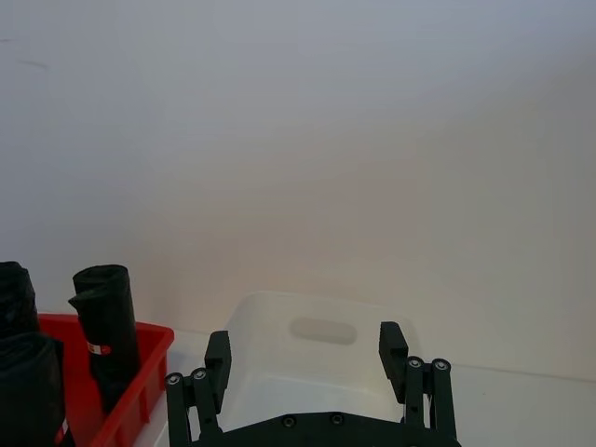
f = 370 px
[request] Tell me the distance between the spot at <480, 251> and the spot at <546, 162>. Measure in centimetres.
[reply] 12.4 centimetres
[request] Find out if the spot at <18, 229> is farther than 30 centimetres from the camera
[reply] Yep
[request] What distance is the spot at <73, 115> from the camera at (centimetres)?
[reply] 45.0 centimetres
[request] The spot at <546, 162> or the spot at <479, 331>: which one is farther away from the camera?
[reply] The spot at <479, 331>
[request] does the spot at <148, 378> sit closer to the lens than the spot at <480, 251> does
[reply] Yep
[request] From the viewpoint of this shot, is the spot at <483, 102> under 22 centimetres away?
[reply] Nope
